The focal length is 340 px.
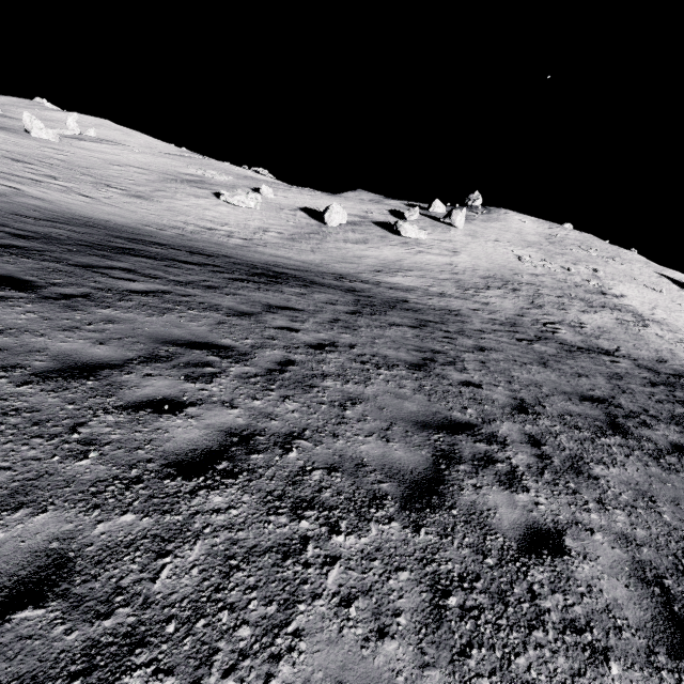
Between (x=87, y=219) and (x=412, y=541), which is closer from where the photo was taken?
(x=412, y=541)

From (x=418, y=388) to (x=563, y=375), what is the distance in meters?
6.35

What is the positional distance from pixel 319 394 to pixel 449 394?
2672mm

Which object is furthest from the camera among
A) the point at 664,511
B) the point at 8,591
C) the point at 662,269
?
the point at 662,269

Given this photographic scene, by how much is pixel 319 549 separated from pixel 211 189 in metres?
39.1

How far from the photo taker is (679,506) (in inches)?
180

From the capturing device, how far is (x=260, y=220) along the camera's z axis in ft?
100

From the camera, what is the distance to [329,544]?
2.63 metres

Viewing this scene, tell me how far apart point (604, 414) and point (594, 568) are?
224 inches

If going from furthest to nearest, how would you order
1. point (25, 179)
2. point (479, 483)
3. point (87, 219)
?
1. point (25, 179)
2. point (87, 219)
3. point (479, 483)

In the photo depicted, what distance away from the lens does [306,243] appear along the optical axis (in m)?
27.7

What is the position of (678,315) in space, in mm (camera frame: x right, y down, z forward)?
(35074, -2732, 35688)

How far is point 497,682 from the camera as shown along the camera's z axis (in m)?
2.03

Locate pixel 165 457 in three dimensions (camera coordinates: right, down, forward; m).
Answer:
(-1.57, 1.03, 3.04)

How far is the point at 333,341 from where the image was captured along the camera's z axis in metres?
7.65

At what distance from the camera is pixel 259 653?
1.86 meters

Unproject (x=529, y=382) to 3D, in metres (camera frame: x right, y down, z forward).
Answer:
(4.66, 1.00, 8.50)

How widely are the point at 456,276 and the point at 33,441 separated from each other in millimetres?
27004

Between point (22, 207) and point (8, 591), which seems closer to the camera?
point (8, 591)

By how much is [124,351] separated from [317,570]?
3.94 meters

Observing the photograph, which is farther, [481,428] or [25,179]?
[25,179]

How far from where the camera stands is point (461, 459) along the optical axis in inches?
169

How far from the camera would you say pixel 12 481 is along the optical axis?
2443 mm
